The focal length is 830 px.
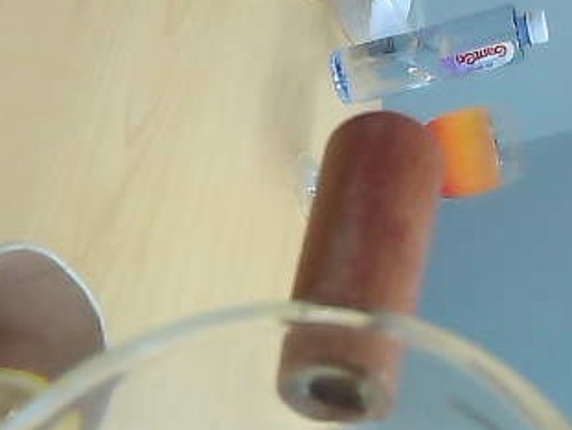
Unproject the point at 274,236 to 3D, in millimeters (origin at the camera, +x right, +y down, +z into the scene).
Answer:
(-9, 18, 717)

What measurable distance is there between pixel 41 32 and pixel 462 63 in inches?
20.07

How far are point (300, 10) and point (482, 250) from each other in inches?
61.29

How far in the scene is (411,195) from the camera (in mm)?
111

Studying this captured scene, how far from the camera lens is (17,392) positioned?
0.282m

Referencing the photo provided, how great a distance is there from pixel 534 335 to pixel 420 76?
1309 mm

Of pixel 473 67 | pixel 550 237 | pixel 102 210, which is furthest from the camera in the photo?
pixel 550 237

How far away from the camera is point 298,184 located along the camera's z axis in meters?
0.789

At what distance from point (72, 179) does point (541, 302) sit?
1.811 meters

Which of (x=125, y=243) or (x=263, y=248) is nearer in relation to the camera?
(x=125, y=243)

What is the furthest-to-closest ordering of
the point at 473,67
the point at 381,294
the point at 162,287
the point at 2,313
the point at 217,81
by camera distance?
1. the point at 473,67
2. the point at 217,81
3. the point at 162,287
4. the point at 2,313
5. the point at 381,294

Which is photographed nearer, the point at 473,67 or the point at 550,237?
the point at 473,67

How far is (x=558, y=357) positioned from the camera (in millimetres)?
1970

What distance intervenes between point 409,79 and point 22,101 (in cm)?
53.9

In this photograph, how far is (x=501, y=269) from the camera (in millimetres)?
2250

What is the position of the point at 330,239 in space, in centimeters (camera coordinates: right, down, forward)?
(0.6, 0.3, 10.6)

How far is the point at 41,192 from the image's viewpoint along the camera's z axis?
466 millimetres

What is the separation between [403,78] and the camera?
0.925 meters

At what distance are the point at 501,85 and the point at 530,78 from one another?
8.8cm

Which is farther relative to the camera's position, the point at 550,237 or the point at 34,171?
the point at 550,237

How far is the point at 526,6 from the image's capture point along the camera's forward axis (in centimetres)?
222.8

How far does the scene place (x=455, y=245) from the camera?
2388mm

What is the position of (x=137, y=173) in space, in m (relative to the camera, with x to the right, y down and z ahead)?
(-0.093, -0.026, 0.552)
